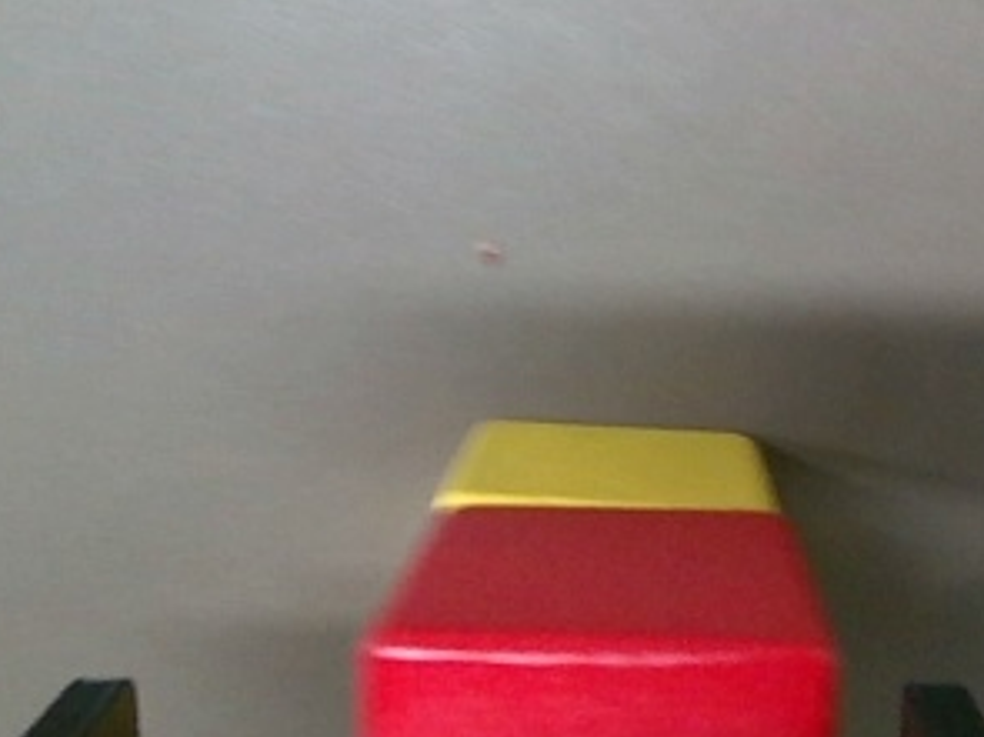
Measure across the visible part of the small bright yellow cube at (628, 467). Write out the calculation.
Physical size ≈ 5.1 cm
Opposite edges: (452, 466), (769, 469)
Size in the image = sqrt((769 - 452)^2 + (469 - 466)^2) = 317 px
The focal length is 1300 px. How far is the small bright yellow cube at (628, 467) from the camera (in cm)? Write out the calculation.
Distance = focal length * physical size / size in the image = 1300 * 5.1 / 317 = 20.9 cm
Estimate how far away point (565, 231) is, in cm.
22.8
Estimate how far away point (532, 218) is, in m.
0.23
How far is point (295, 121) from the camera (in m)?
0.23
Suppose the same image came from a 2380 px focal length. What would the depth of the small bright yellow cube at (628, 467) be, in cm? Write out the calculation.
Distance = focal length * physical size / size in the image = 2380 * 5.1 / 317 = 38.3 cm
